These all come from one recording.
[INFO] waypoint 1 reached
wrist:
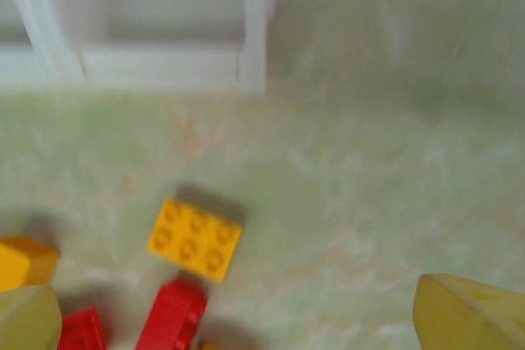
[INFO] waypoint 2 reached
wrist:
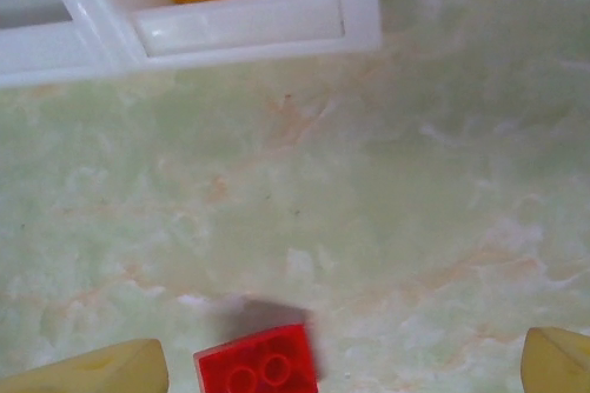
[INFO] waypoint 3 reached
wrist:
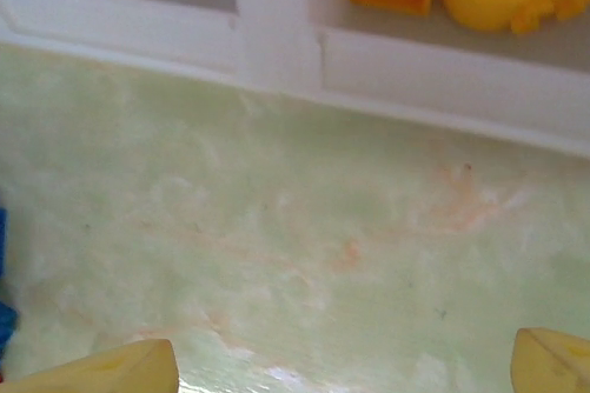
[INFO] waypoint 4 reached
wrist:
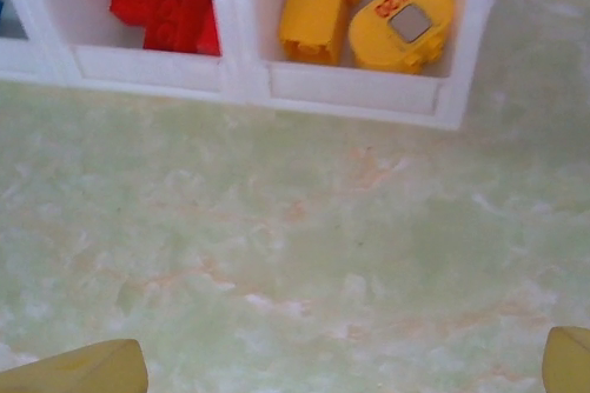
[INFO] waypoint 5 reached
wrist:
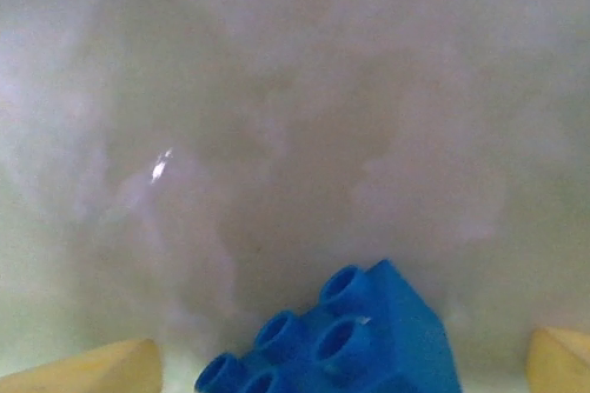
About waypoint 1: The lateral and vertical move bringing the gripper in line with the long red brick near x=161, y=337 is 36 mm left and 115 mm down.
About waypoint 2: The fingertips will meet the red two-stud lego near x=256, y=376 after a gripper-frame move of 36 mm left, 91 mm down and 75 mm forward.
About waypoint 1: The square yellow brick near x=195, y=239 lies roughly 148 mm from the fingertips.
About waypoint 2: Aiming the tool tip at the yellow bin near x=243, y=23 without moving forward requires 40 mm left and 50 mm up.
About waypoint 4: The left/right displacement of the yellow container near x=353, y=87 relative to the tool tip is 9 mm right.
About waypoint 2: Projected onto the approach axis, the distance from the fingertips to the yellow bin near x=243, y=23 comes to 133 mm.
